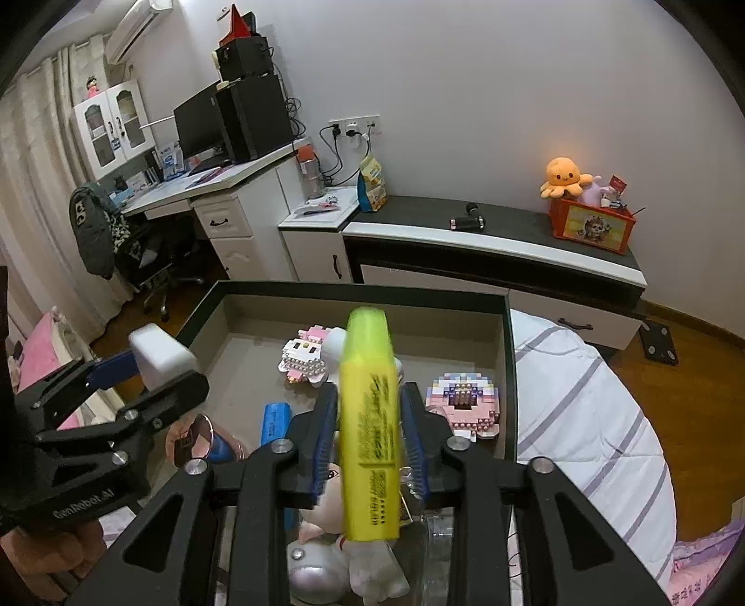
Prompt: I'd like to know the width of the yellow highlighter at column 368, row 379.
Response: 0.022m

